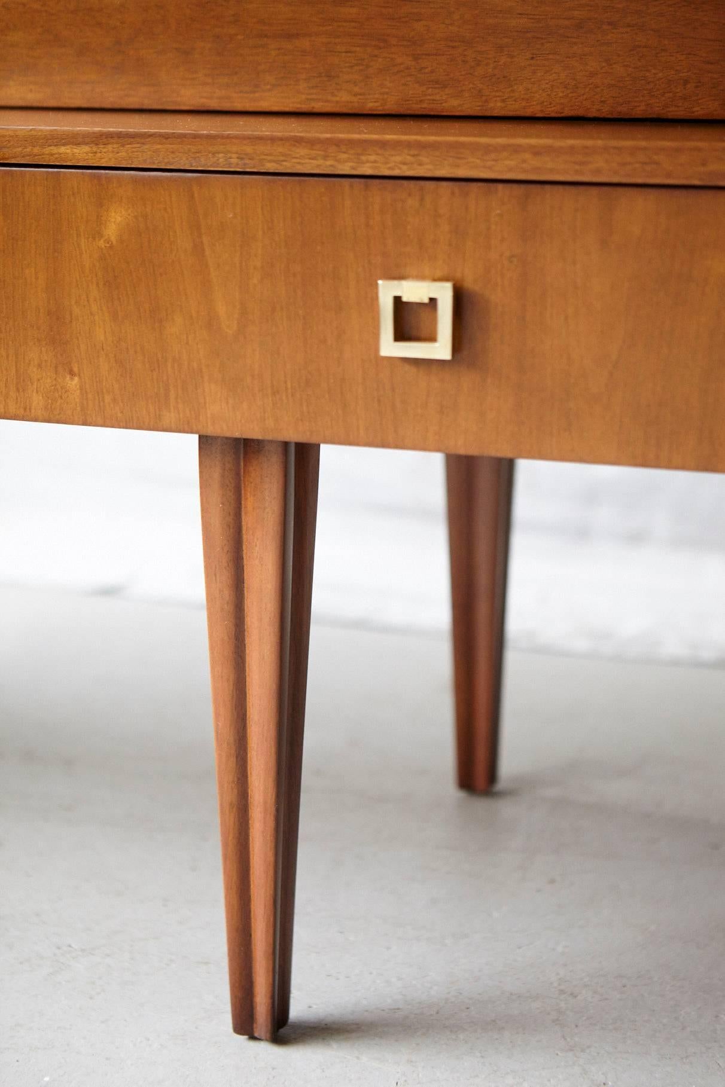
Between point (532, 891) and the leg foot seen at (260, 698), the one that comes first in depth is the leg foot seen at (260, 698).
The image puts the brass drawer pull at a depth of seven hundred thirty-two millimetres.
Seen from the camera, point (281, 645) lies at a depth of eight hundred thirty-two millimetres.
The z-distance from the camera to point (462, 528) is one thousand ninety-eight millimetres.
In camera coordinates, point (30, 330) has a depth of seven hundred eighty-two millimetres.
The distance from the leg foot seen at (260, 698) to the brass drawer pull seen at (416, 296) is two hundred eight millimetres.
